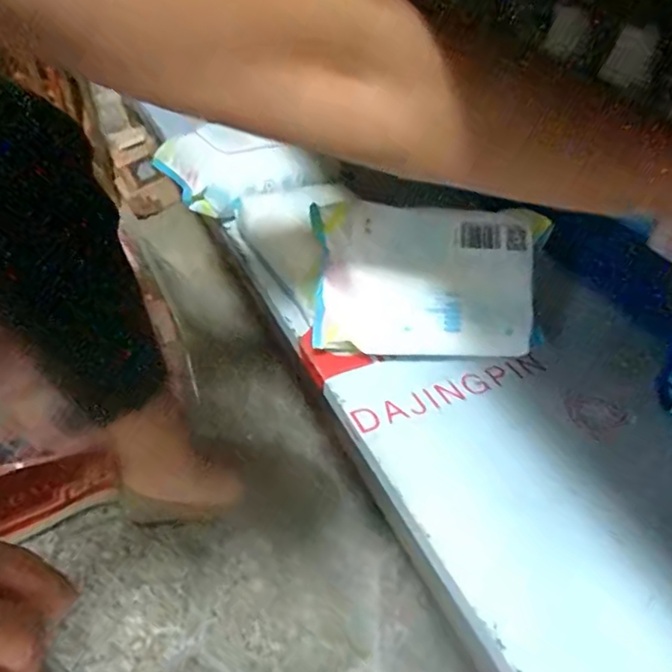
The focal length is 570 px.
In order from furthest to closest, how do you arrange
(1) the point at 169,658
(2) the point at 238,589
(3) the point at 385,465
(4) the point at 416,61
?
(2) the point at 238,589, (1) the point at 169,658, (3) the point at 385,465, (4) the point at 416,61

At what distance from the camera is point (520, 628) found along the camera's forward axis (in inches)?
11.44

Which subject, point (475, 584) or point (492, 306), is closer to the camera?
point (475, 584)

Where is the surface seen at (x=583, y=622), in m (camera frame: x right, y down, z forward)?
(0.130, 0.151, 0.300)

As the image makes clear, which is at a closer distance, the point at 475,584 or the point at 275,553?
the point at 475,584

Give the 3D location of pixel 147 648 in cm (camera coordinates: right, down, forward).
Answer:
(-17.9, 29.8, 54.0)

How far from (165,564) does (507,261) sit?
47.0cm

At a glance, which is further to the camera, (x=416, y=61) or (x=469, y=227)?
(x=469, y=227)

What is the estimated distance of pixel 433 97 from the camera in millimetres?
230

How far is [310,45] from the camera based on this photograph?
212 mm

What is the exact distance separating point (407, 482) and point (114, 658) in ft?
1.23

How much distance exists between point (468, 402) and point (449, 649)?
0.30m

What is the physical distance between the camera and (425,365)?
43.2 centimetres

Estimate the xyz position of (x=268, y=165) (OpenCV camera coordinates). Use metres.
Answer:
(-0.065, -0.164, 0.547)

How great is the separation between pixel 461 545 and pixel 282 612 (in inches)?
12.94

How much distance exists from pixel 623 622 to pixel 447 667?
30.3 centimetres

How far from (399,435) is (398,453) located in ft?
0.05

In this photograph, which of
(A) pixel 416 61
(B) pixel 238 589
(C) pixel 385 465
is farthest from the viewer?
(B) pixel 238 589

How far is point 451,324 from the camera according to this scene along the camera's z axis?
0.41 m

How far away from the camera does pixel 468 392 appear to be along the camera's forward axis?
0.42 m

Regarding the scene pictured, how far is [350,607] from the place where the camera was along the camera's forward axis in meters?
0.59

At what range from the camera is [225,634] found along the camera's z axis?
56.0 cm

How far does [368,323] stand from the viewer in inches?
16.28
